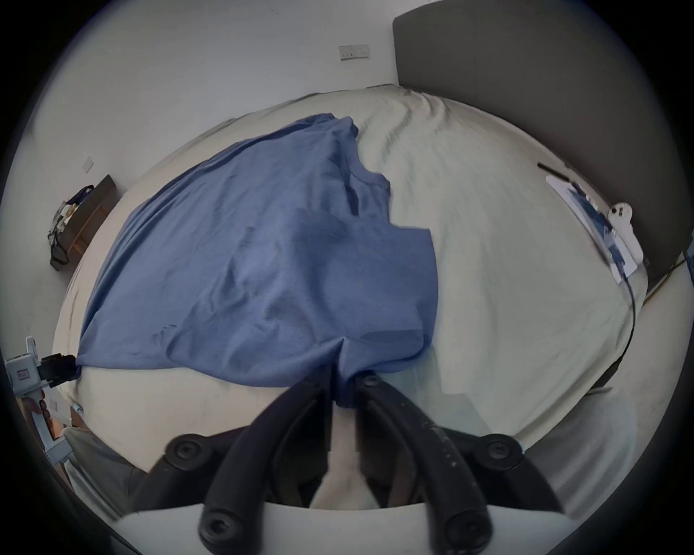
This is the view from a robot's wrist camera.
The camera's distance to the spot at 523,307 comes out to 12.2 cm.
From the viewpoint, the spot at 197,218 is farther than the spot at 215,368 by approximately 11.1 cm.
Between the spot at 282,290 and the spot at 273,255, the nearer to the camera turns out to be the spot at 282,290.
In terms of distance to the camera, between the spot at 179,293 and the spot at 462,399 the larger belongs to the spot at 179,293.
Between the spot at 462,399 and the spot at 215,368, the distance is 17.7 cm.
